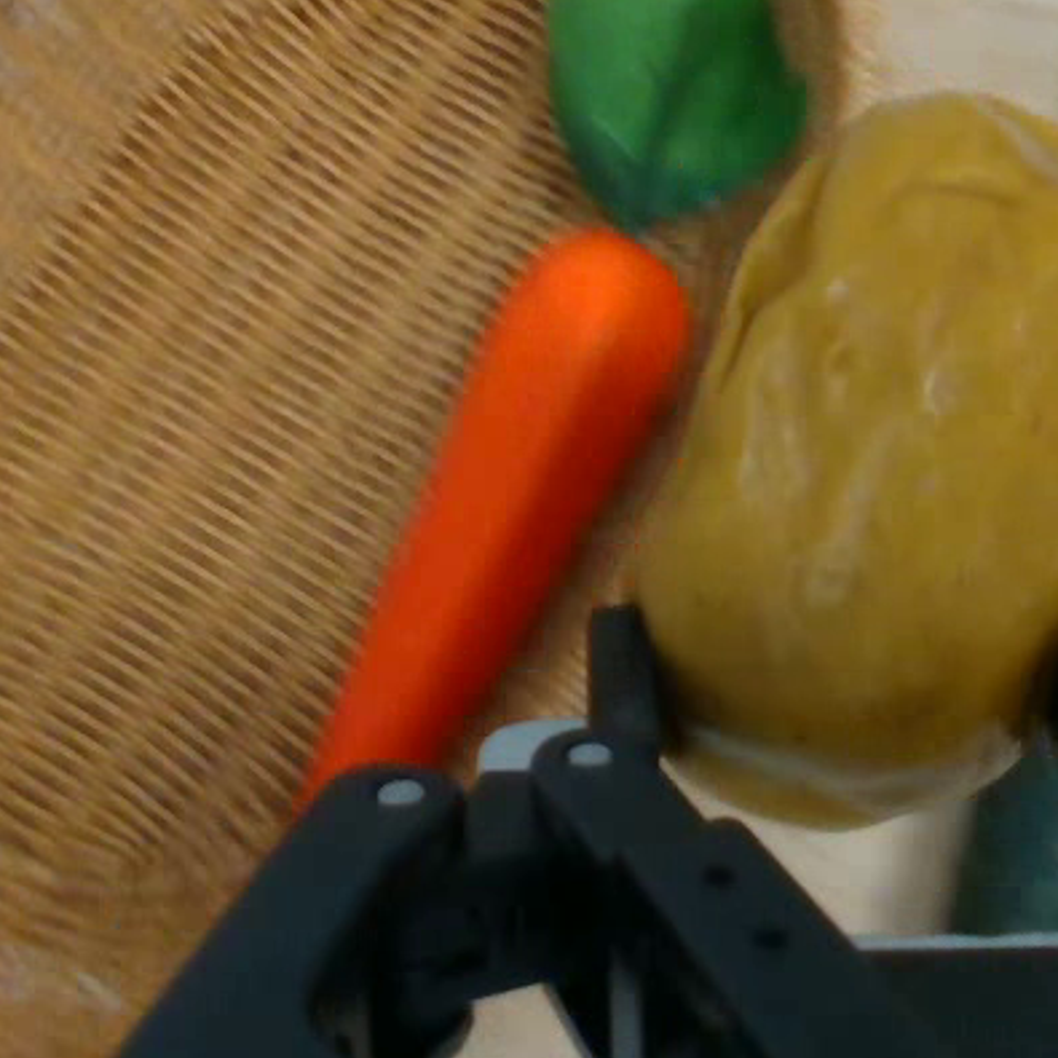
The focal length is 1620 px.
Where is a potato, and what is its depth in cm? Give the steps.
Pixel: (898, 494)
Opposite edges: (779, 814), (1033, 119)
Size in the image = sqrt((1033 - 779)^2 + (814 - 119)^2) = 740 px
Physical size ≈ 8.3 cm
Distance from the camera = focal length * physical size / size in the image = 1620 * 8.3 / 740 = 18.2 cm
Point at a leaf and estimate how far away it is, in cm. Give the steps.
Pixel: (678, 97)
Opposite edges: (552, 51), (777, 37)
Size in the image = sqrt((777 - 552)^2 + (51 - 37)^2) = 225 px
Physical size ≈ 5.3 cm
Distance from the camera = focal length * physical size / size in the image = 1620 * 5.3 / 225 = 38.2 cm
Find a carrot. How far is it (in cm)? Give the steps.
Pixel: (577, 368)
Opposite edges: (422, 498), (560, 575)
Size in the image = sqrt((560 - 422)^2 + (575 - 498)^2) = 158 px
Physical size ≈ 3.7 cm
Distance from the camera = focal length * physical size / size in the image = 1620 * 3.7 / 158 = 37.9 cm
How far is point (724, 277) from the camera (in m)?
0.411
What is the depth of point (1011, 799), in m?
0.336
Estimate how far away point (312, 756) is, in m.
0.400
